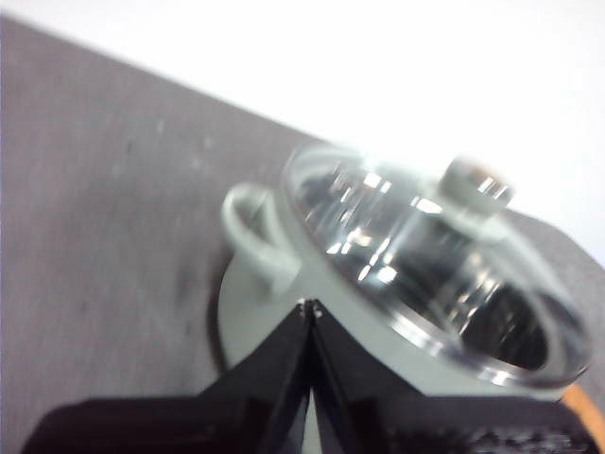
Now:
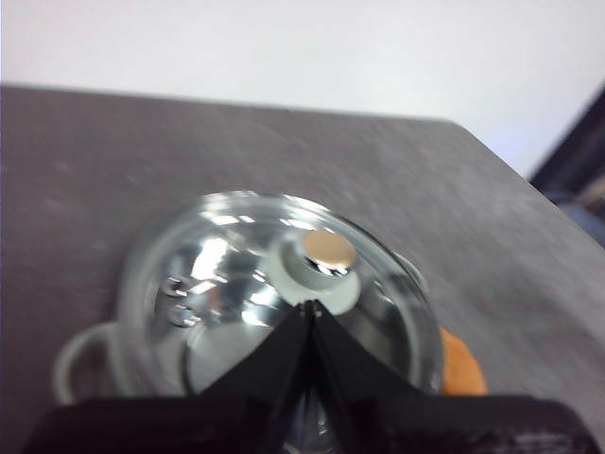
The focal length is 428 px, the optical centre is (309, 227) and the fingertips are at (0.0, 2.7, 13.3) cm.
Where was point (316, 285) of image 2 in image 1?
[472, 203]
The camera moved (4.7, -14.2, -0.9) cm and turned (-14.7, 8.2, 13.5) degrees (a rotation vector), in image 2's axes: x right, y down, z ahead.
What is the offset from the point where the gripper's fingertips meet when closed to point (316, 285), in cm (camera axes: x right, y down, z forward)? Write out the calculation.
In image 1: (472, 203)
Lens distortion: small
Without the rotation = (472, 203) rotated by (14.7, -8.2, -13.5) degrees = (389, 61)
Parallax in y = 61 - 285 = -224 px
Pixels from centre = 61 - 227 = -166 px
Depth = (focal length × move down - pixels from centre × move ahead) / parallax = (428 × (-14.2) - (-166) × (-0.9)) / (-224) = (-6077.6 - 149.4) / (-224) = -6227 / (-224) = 27.8 cm
Right of the camera = (x - centre x) × depth / focal length = (316 - 309) × 27.8 / 428 = 0.5 cm
Down from the camera = (y - centre y) × depth / focal length = (285 - 227) × 27.8 / 428 = 3.8 cm
Offset = (right, down, depth) - fingertips = (0.5, 3.8, 27.8) - (0.0, 2.7, 13.3) = (0.5, 1.1, 14.5) cm
Between the fingers? no
